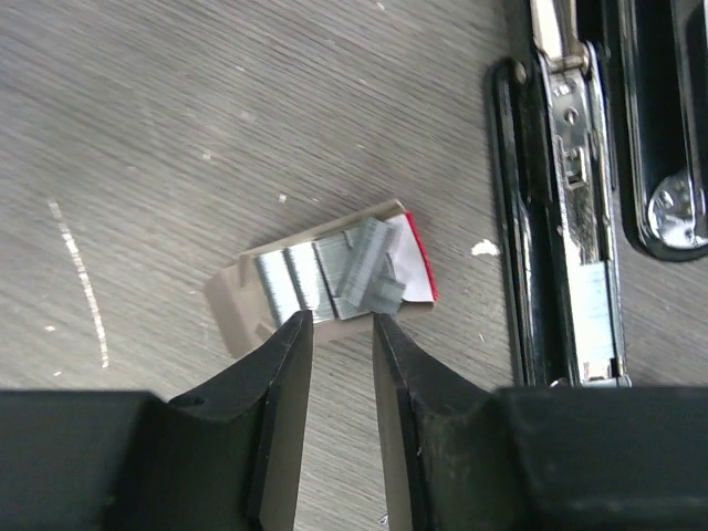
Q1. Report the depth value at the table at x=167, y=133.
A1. Roughly 17.2 centimeters.

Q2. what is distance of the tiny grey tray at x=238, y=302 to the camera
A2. That's 18.5 centimeters.

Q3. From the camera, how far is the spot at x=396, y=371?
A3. Somewhere near 9.3 centimeters.

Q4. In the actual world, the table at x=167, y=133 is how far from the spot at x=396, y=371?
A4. roughly 13.7 centimeters

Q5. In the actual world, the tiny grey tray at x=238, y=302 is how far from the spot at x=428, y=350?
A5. Best guess: 8.3 centimeters.

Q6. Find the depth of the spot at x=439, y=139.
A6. The camera is 16.3 centimeters from the spot at x=439, y=139.

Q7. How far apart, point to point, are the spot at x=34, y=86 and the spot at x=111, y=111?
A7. 3.3 centimeters

